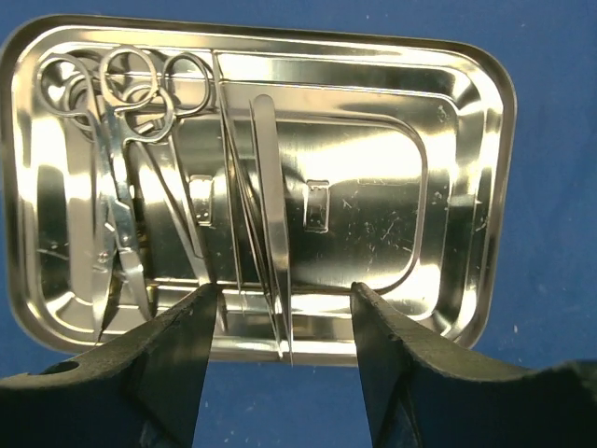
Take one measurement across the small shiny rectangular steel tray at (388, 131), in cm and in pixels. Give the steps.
True span ≈ 16.9 cm
Opposite edges: (244, 359), (260, 29)
Apparent span = √((260 - 244)² + (359 - 29)²) = 330 px
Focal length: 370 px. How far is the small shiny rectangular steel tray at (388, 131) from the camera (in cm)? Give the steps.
Distance from the camera = focal length × true span / apparent span = 370 × 16.9 / 330 = 18.9 cm
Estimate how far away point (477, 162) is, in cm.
18.6
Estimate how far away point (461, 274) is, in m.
0.195
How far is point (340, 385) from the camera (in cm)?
20.2
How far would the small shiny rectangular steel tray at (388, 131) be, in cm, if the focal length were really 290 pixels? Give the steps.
Distance from the camera = focal length × true span / apparent span = 290 × 16.9 / 330 = 14.9 cm
